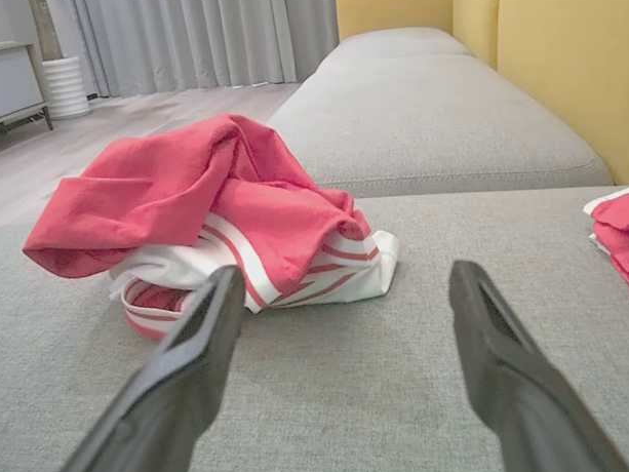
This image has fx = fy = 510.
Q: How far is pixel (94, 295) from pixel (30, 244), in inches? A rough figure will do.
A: 3in
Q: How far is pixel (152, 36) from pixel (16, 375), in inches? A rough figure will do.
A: 158in
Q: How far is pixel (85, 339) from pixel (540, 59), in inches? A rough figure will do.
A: 42in
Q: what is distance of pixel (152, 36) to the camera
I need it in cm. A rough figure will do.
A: 384cm
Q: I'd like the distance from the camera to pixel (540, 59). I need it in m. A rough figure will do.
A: 1.06m
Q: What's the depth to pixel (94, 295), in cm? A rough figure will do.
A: 36cm
